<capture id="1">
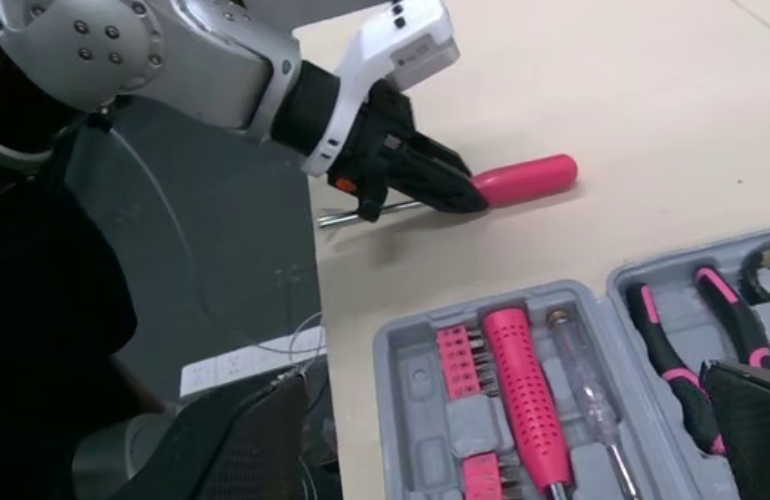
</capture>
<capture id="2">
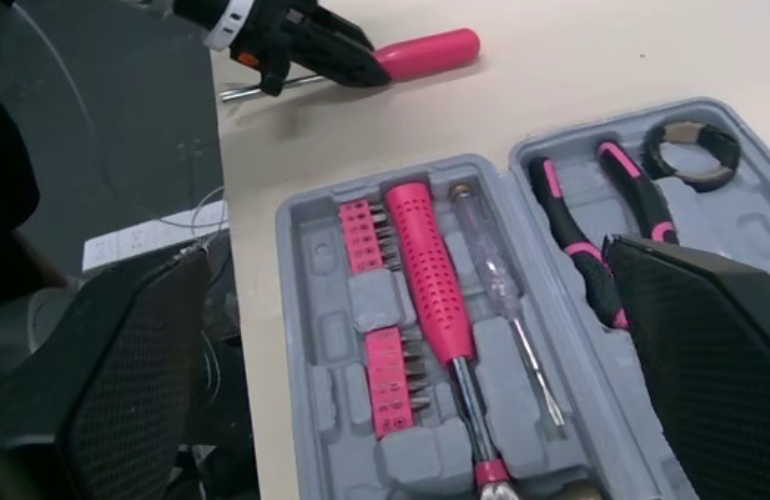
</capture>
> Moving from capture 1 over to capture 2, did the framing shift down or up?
Down
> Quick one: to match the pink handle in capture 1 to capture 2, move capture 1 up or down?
Up
